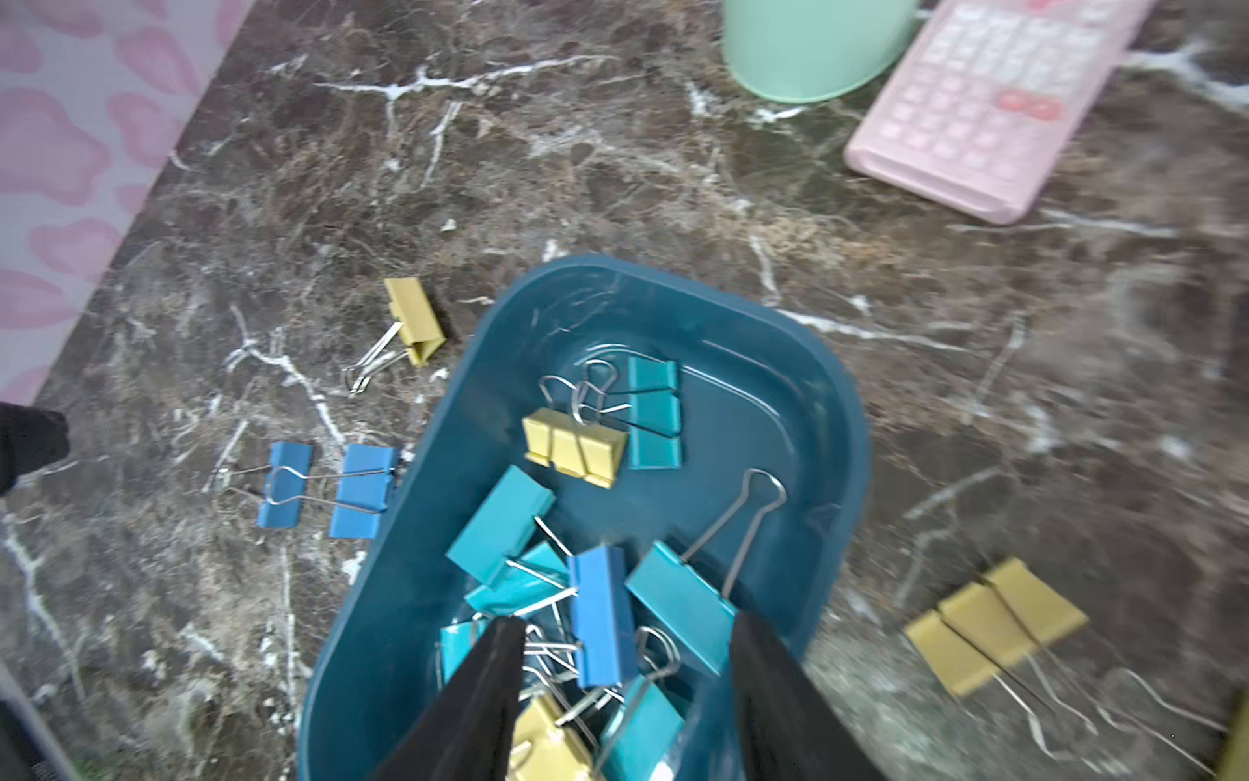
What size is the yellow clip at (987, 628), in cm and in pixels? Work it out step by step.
Physical span ≈ 5.1 cm
Edge pixels: (929, 664), (1051, 589)
Span in pixels = √((1051 − 929)² + (664 − 589)²) = 143 px
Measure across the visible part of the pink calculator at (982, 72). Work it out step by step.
Physical span ≈ 8.3 cm
Edge pixels: (919, 33), (1075, 129)
Span in pixels = √((1075 − 919)² + (129 − 33)²) = 183 px
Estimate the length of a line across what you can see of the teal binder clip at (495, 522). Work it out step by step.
Physical span ≈ 2.8 cm
Edge pixels: (477, 510), (525, 544)
Span in pixels = √((525 − 477)² + (544 − 510)²) = 59 px
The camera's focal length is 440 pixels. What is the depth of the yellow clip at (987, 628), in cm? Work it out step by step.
Depth = focal length × physical span / span in pixels = 440 × 5.1 / 143 = 15.7 cm
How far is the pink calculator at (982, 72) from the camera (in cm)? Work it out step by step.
Depth = focal length × physical span / span in pixels = 440 × 8.3 / 183 = 20.0 cm
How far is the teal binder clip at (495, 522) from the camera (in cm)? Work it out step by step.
Depth = focal length × physical span / span in pixels = 440 × 2.8 / 59 = 20.9 cm
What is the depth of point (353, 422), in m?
0.29
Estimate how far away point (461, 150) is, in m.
0.32
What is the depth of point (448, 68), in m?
0.34
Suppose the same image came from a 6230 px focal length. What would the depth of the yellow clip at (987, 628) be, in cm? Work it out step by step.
Depth = focal length × physical span / span in pixels = 6230 × 5.1 / 143 = 222.2 cm
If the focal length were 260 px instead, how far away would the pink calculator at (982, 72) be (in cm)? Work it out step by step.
Depth = focal length × physical span / span in pixels = 260 × 8.3 / 183 = 11.8 cm
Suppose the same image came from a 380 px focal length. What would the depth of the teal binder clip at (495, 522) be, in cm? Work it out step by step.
Depth = focal length × physical span / span in pixels = 380 × 2.8 / 59 = 18.0 cm
